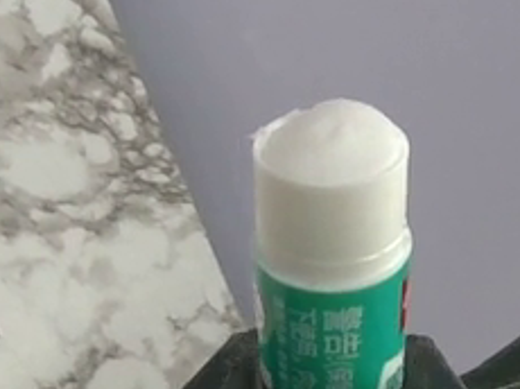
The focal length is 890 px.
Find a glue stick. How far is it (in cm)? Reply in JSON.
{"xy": [333, 240], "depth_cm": 10.4}
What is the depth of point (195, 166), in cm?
74.6
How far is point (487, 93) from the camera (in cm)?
65.3
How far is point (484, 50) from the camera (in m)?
0.64
